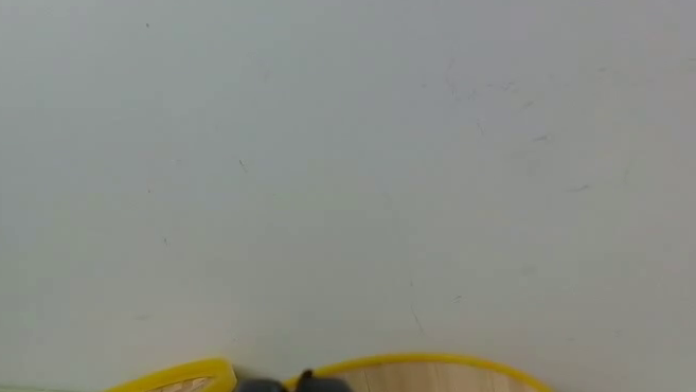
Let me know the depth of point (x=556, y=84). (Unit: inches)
26.3 in
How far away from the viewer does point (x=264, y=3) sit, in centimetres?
74.2 cm
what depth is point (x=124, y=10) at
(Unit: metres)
0.799 m
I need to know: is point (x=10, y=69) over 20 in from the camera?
yes
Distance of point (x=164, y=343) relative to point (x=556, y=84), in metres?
0.455 m
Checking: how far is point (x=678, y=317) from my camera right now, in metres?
0.686 m
